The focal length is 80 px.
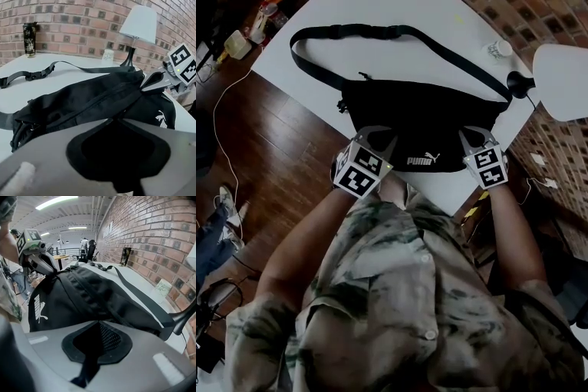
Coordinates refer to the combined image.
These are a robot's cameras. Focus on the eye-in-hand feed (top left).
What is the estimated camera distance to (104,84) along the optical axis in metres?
0.19

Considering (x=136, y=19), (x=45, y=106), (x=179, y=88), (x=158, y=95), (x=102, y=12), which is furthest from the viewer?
(x=102, y=12)

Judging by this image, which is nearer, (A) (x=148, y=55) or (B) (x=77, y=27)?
(B) (x=77, y=27)

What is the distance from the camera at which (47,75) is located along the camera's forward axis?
28.2cm

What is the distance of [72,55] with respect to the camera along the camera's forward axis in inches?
20.11

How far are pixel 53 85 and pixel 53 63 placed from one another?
3.77 inches

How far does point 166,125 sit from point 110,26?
0.57 meters

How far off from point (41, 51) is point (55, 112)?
56.6 cm

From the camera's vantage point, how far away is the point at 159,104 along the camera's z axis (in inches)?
7.21

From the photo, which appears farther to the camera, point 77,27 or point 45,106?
point 77,27

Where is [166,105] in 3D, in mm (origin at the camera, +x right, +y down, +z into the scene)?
(190, 31, 190)

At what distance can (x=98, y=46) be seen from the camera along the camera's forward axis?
0.48 meters

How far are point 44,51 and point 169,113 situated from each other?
727 millimetres

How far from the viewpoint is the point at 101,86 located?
180 mm

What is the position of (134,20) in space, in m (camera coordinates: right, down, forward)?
(0.161, -0.361, 0.253)

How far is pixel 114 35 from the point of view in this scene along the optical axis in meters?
0.43

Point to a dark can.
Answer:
(30,40)

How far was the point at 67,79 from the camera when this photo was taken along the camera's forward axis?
0.927 feet
